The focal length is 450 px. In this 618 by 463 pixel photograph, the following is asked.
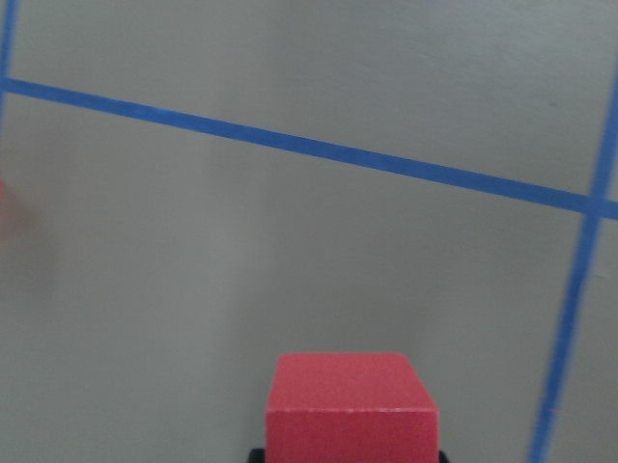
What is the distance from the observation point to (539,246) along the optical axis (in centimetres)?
25.9

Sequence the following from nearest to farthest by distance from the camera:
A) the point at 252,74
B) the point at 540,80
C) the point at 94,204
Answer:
1. the point at 540,80
2. the point at 252,74
3. the point at 94,204

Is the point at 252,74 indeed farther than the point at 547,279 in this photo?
Yes

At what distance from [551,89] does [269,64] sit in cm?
16.8

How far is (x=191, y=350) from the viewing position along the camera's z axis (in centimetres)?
29.6

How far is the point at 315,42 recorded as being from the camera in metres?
0.277

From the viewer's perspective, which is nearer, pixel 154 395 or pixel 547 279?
pixel 547 279

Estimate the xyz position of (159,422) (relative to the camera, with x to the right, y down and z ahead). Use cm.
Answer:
(-10.1, 13.1, 30.2)

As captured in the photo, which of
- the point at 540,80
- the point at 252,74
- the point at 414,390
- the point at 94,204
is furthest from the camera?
the point at 94,204

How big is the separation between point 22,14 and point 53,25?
0.026m

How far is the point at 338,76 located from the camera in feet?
0.902

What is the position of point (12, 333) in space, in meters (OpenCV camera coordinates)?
(-0.213, 0.074, 0.318)

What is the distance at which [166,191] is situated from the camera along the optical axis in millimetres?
296

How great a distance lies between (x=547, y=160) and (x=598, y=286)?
0.256ft

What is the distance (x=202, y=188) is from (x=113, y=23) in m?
0.128

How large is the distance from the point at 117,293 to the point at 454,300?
22.1 centimetres

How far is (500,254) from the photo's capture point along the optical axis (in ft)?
0.861

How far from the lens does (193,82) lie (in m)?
0.290

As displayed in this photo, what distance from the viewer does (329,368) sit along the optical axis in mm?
155

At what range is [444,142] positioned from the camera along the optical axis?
266mm

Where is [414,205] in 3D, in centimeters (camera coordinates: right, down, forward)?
(6.4, -1.5, 27.0)

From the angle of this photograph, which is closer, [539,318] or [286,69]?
[539,318]

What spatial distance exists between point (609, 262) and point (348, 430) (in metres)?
0.209
